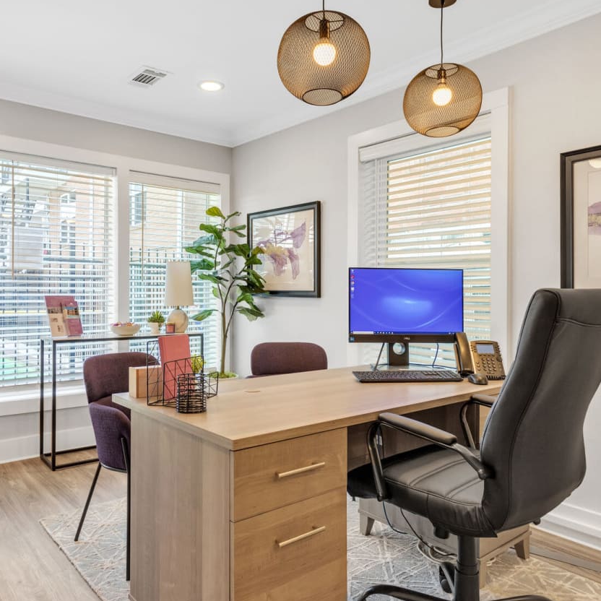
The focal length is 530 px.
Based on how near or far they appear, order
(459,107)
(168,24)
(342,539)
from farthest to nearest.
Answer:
(168,24)
(459,107)
(342,539)

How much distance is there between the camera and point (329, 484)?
5.12 ft

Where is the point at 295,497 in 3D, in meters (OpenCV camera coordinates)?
(-0.01, 0.55, 1.47)

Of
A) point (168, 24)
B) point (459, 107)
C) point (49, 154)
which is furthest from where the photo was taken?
point (49, 154)

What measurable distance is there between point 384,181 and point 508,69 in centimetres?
101

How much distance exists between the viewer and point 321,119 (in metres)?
3.97

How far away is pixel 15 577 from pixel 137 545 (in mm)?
794

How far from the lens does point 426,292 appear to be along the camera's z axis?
8.36 feet

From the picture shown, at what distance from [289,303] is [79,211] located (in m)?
1.77

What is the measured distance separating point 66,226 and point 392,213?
95.1 inches

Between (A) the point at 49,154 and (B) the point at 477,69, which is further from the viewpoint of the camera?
(A) the point at 49,154

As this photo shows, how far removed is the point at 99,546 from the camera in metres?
2.45

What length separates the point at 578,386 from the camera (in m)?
1.49

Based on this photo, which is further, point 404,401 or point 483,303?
point 483,303

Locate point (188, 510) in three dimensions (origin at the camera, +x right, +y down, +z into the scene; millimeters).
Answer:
(-322, 604, 1518)

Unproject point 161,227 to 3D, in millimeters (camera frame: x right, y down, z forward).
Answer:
(-1185, -625, 4455)

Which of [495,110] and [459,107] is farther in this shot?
[495,110]

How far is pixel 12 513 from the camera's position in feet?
9.20

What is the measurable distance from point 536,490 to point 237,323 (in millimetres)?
3557

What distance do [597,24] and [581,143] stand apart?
55cm

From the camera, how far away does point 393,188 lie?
11.6 feet

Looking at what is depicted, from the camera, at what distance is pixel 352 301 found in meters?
2.55

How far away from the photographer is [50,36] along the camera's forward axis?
2903mm
